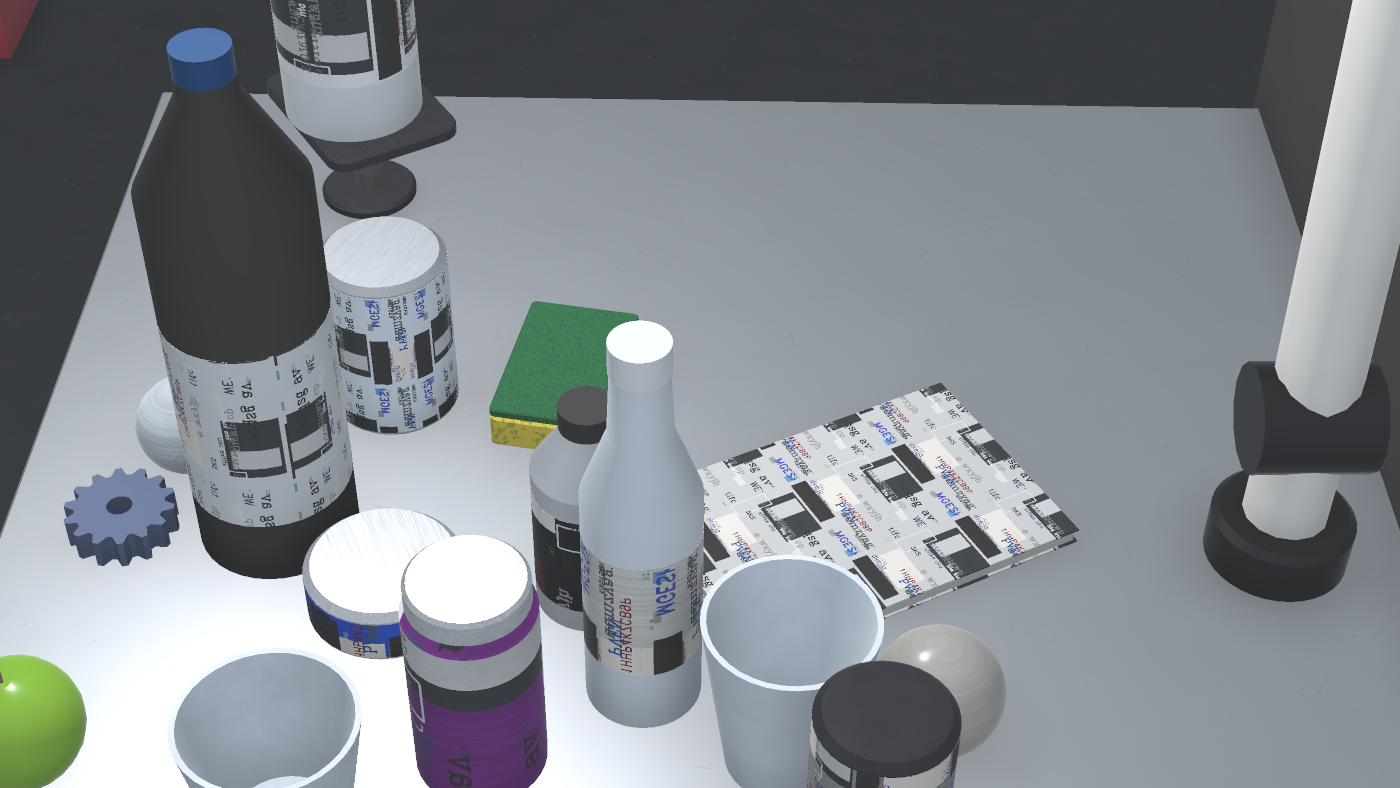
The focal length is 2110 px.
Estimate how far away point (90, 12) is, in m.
3.097
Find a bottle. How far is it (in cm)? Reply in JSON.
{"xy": [641, 542], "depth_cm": 98.8}
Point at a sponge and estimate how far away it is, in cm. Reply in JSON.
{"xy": [550, 368], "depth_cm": 124.4}
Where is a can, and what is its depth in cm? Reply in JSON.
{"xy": [365, 578], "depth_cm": 110.5}
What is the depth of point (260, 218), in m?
1.004
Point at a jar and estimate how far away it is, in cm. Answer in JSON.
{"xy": [474, 664], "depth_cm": 96.4}
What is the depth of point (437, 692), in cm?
98.1
